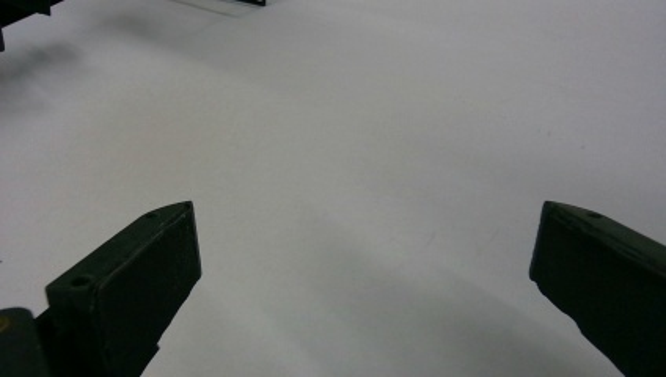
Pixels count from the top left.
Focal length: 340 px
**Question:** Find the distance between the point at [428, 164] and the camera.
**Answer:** Approximately 6.6 inches

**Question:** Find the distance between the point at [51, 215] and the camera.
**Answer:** Approximately 7.9 inches

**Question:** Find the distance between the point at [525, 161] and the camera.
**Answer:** Approximately 6.2 inches

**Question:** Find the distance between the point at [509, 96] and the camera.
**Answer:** Approximately 7.3 inches

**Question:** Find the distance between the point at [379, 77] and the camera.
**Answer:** Approximately 8.7 inches

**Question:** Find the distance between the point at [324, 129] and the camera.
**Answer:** Approximately 7.8 inches

